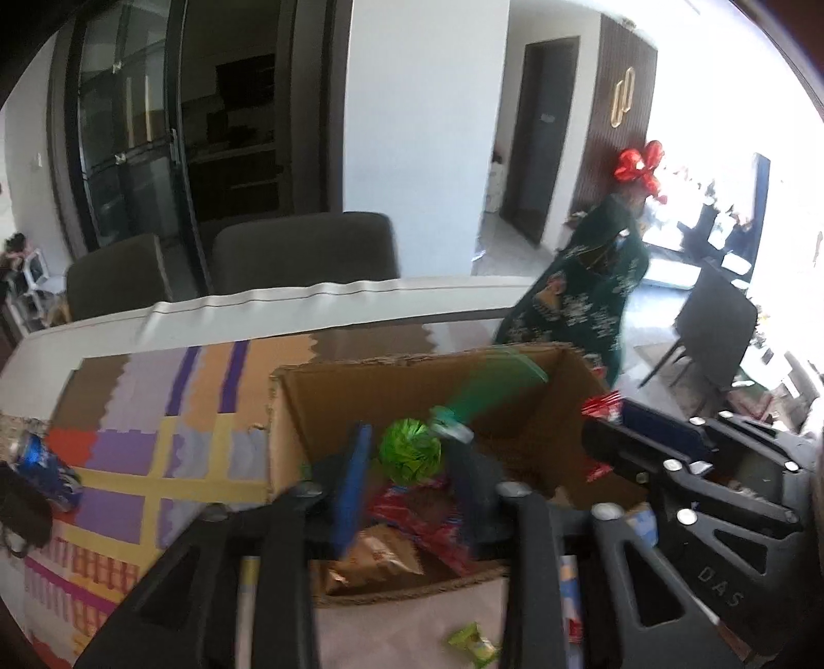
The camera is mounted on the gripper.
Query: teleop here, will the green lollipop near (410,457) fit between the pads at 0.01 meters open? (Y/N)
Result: N
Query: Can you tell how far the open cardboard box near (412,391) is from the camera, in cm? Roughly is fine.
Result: It's roughly 23 centimeters from the lens.
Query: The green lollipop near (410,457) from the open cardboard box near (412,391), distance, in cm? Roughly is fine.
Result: Best guess: 12 centimeters.
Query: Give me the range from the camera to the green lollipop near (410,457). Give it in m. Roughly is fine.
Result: Approximately 0.10 meters.
